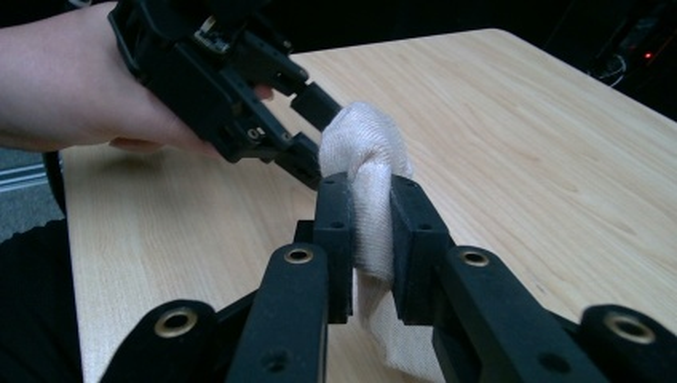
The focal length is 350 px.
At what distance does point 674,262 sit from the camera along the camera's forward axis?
254 mm

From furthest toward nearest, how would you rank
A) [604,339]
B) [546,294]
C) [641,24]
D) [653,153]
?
[641,24] > [653,153] > [546,294] > [604,339]

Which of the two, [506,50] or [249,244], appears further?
[506,50]

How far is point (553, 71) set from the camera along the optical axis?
0.47 m

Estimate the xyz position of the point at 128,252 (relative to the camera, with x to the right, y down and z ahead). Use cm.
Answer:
(-12.5, 3.7, 20.6)

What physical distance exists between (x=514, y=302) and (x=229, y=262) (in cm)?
18.1

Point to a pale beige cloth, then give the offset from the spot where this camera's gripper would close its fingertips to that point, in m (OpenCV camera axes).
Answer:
[363,147], offset (-0.001, -0.020, -0.008)

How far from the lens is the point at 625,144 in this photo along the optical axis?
360 millimetres

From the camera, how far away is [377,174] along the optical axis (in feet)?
0.32

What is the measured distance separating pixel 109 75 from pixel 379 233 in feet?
0.53

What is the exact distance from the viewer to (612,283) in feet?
0.77

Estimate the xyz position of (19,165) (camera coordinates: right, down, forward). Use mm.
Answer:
(-999, -82, 1083)

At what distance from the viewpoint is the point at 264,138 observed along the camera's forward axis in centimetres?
17.7

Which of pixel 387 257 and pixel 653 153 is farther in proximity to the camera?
pixel 653 153

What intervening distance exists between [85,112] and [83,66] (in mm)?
23

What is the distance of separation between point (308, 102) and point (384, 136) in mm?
138

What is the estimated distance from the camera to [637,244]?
0.861 ft

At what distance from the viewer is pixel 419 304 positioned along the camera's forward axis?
0.08m
